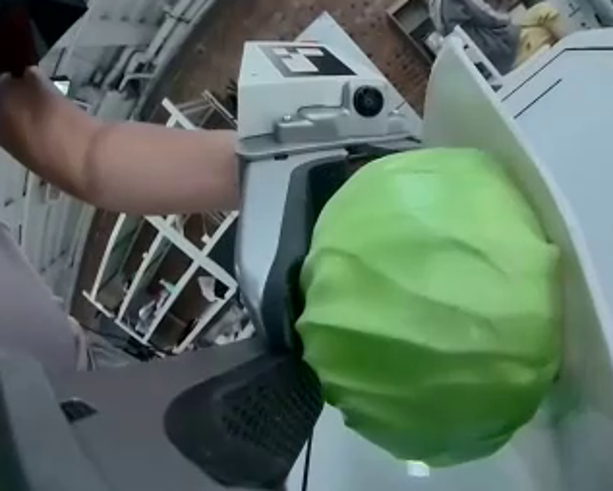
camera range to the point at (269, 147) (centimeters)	14
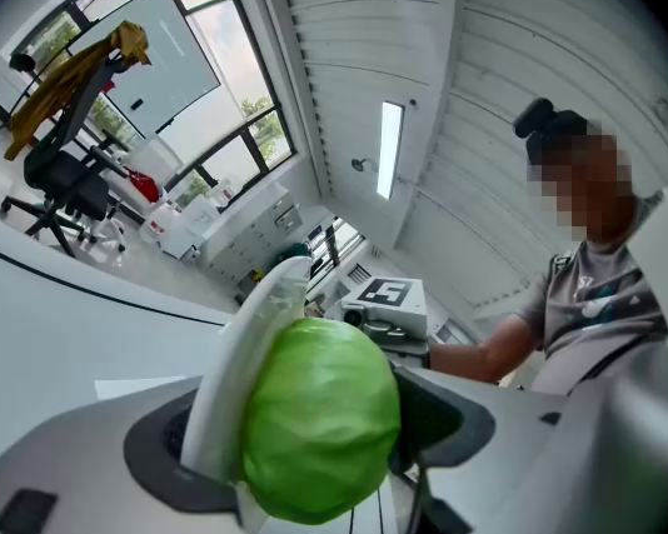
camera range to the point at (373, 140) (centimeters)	227
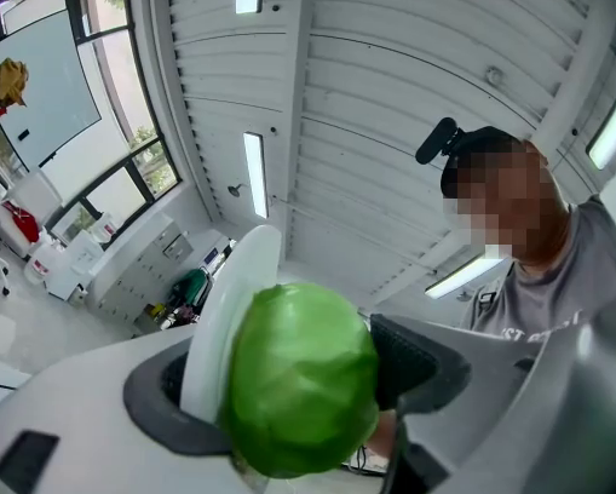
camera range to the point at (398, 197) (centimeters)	176
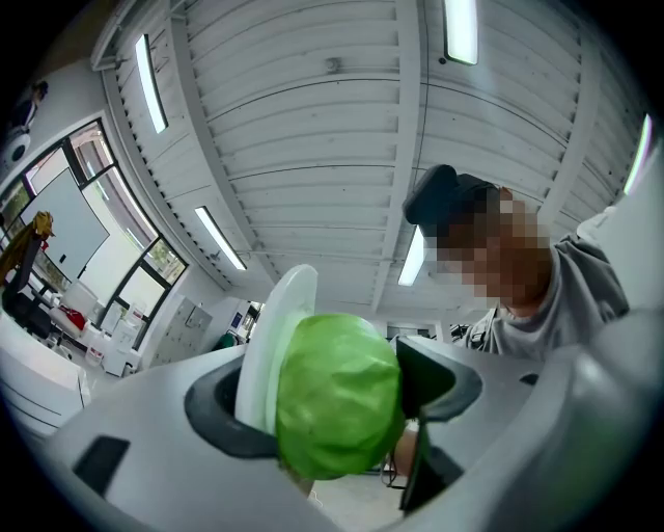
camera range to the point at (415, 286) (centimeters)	256
